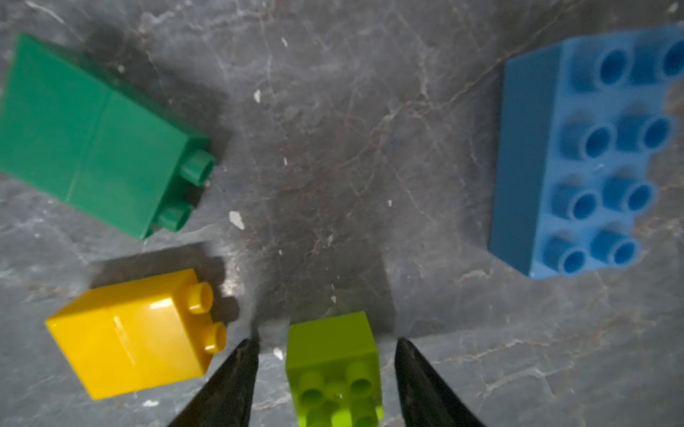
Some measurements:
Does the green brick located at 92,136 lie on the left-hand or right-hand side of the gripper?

Left.

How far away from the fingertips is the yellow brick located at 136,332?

2.6in.

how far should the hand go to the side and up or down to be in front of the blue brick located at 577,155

2.5in right / 2.9in up.

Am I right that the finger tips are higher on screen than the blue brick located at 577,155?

No.

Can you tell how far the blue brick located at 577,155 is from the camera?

2.4in.

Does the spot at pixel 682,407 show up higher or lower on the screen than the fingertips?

Lower.

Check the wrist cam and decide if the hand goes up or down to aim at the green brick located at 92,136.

Up.

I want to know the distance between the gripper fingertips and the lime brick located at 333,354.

0.6in.

